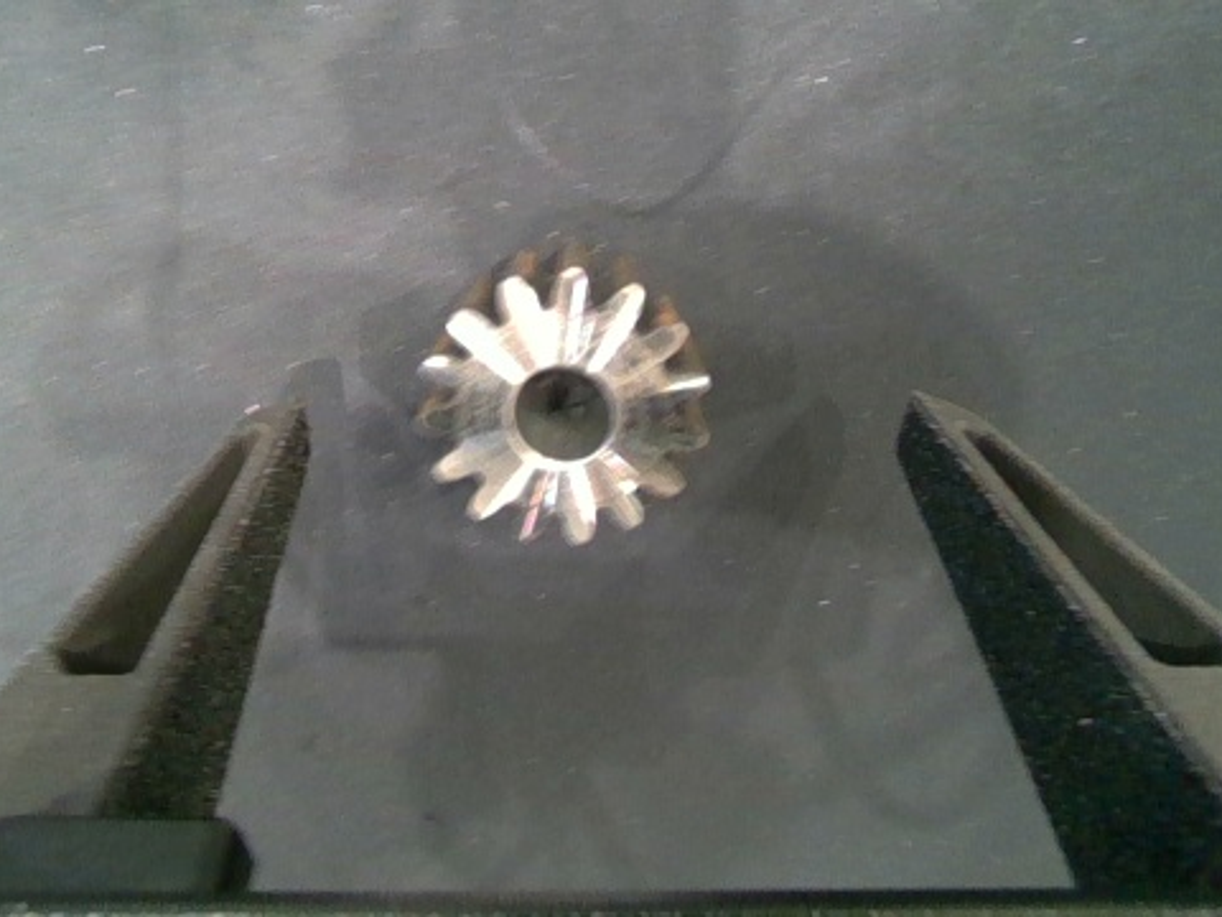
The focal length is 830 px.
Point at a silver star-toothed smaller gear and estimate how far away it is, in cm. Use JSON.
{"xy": [571, 383], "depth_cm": 12.1}
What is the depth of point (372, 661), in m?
0.170
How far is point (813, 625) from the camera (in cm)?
16.0
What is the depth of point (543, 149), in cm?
12.8
